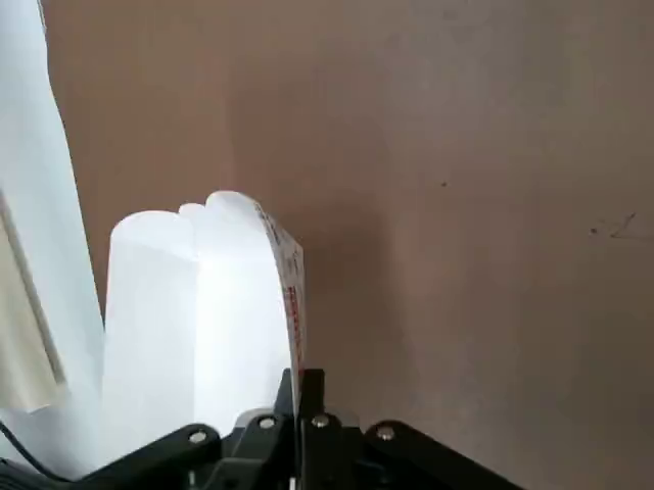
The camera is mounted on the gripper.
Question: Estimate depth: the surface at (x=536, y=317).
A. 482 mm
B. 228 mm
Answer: B

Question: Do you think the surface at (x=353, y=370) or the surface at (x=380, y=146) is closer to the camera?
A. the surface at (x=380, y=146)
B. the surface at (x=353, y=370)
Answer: A

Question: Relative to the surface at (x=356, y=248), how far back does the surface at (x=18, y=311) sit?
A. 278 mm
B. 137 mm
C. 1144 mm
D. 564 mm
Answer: B

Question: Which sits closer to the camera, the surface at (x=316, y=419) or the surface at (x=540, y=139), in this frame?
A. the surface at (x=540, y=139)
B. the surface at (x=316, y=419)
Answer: B

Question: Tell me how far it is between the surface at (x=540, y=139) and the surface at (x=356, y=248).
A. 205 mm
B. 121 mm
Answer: B

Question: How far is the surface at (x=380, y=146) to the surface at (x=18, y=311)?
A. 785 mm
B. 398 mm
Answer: B

